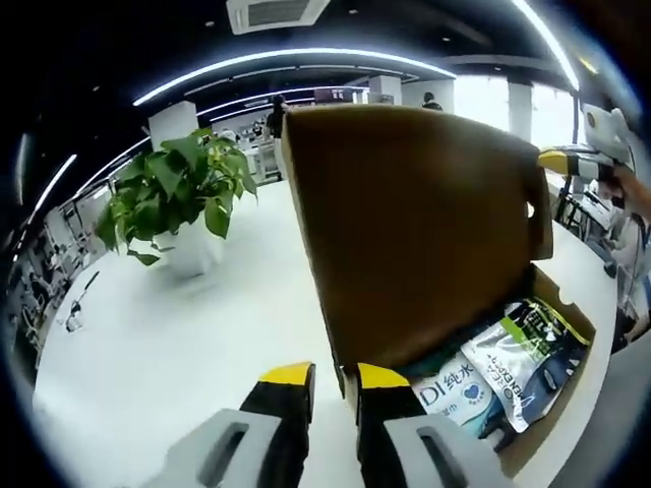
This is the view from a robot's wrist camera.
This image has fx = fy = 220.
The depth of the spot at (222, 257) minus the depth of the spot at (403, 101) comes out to -149.6 inches.
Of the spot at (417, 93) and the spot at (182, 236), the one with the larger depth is the spot at (417, 93).
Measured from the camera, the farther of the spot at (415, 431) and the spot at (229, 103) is the spot at (229, 103).
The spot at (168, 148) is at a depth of 8.7 inches.
